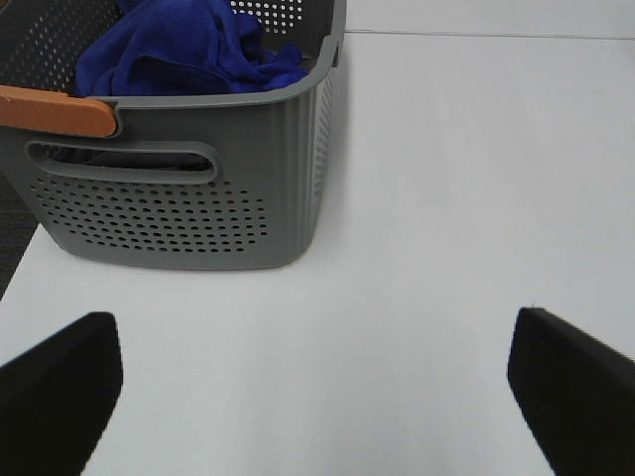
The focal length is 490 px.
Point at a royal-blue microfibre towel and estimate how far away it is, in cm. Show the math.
Pixel: (179, 50)
Endpoints: (86, 48), (293, 46)
Apparent size = sqrt((293 - 86)^2 + (48 - 46)^2) = 207 px
True size: about 22.1 cm
Distance from the camera = focal length * true size / apparent size = 490 * 22.1 / 207 = 52.3 cm
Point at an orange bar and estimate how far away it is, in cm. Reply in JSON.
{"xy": [55, 111], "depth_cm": 27.4}
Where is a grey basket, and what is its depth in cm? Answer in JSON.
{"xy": [198, 208], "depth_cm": 35.3}
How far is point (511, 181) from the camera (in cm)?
50.2
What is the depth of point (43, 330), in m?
0.390
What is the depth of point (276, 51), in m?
0.632
